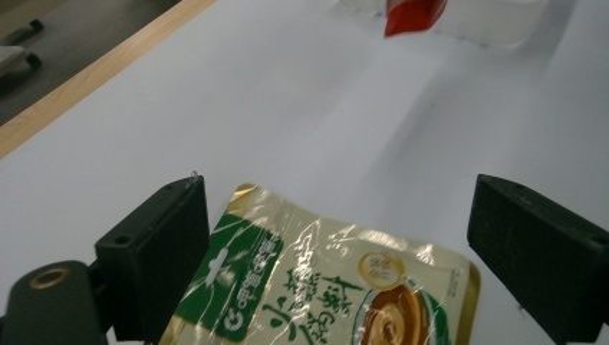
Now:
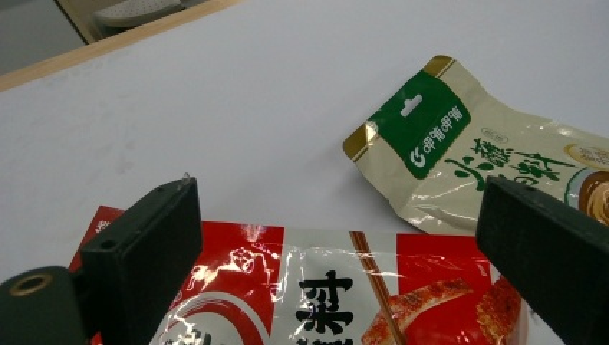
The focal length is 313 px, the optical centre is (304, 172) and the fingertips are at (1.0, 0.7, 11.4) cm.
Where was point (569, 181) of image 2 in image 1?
[357, 313]
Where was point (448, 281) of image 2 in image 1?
out of view
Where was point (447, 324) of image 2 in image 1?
out of view
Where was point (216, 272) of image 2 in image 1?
out of view
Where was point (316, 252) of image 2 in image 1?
out of view
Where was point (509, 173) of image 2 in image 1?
[315, 309]
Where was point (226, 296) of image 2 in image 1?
out of view
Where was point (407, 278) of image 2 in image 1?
out of view
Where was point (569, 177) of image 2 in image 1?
[358, 306]
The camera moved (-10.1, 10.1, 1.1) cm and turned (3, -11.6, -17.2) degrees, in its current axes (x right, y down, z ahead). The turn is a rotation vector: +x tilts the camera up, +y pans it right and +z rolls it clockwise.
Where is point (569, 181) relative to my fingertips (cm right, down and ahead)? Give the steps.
Match in image 1: (357, 313)
Lens distortion: small
With the camera's turn undone = (357, 313) rotated by (-3, 11.6, 17.2) degrees = (376, 360)
Shift in x = 376 − 569 = -193 px
Pixels from centre = 376 − 304 = 72 px
Depth = (focal length × move right − pixels from centre × move ahead) / shift = (313 × (-10.1) − 72 × 1.1) / (-193) = (-3161.3 − 79.2) / (-193) = -3240.5 / (-193) = 16.8 cm
Right of the camera ≈ 14.4 cm
Down from the camera ≈ 0.5 cm
From the fingertips = (right, down, depth) − fingertips = (14.4, 0.5, 16.8) − (1.0, 0.7, 11.4) = (13.4, -0.2, 5.4) cm
Between the fingers? no
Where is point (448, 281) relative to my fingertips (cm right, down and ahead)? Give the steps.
Match in image 1: out of view, so can't triangulate
Depth by eye ≈ 13.4 cm
Right of the camera = (x − centre x) × depth / focal length = (448 − 304) × 13.4 / 313 = 6.2 cm
Down from the camera = (y − centre y) × depth / focal length = (281 − 172) × 13.4 / 313 = 4.7 cm
From the fingertips = (right, down, depth) − fingertips = (6.2, 4.7, 13.4) − (1.0, 0.7, 11.4) = (5.2, 4.0, 2.0) cm
Between the fingers? no
